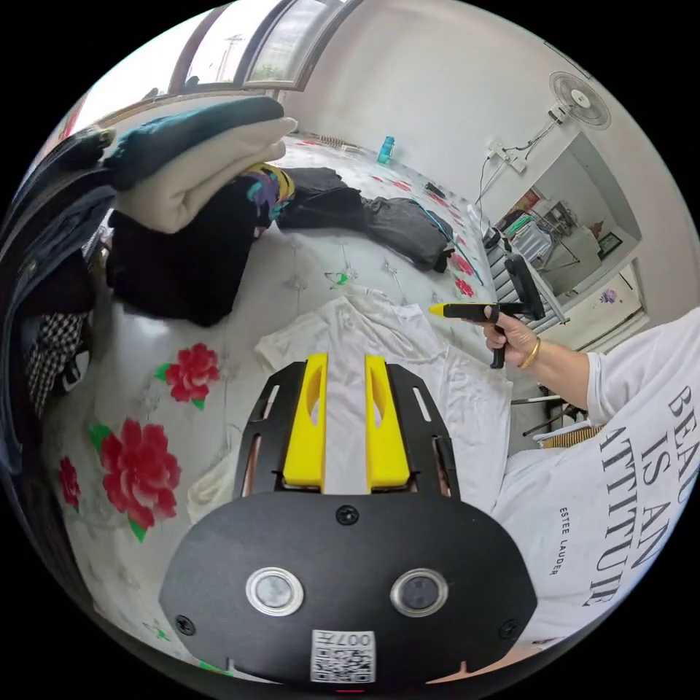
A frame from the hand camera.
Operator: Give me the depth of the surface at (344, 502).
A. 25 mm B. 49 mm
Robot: B.
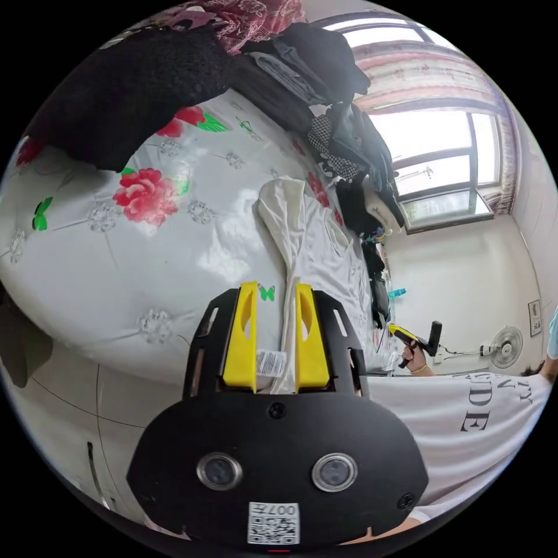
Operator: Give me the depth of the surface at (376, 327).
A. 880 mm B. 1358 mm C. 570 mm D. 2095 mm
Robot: A.
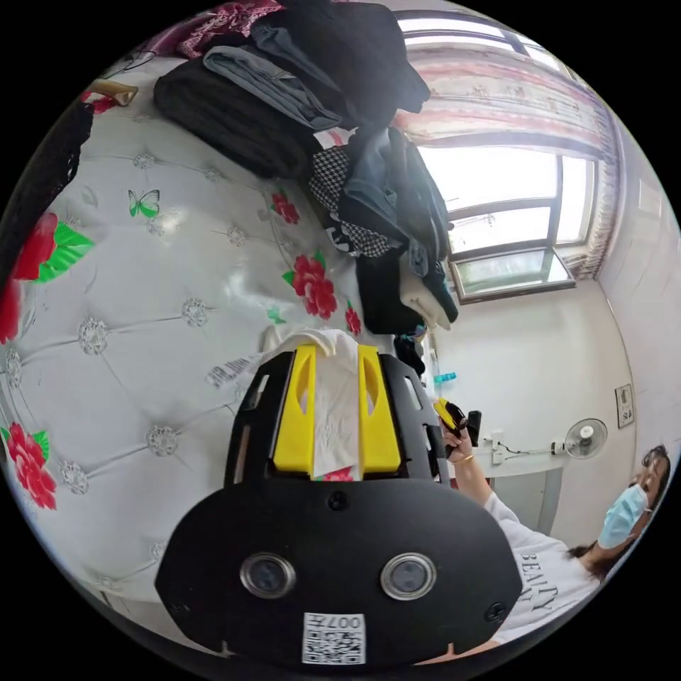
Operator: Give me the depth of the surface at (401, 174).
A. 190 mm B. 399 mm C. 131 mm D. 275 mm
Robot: D.
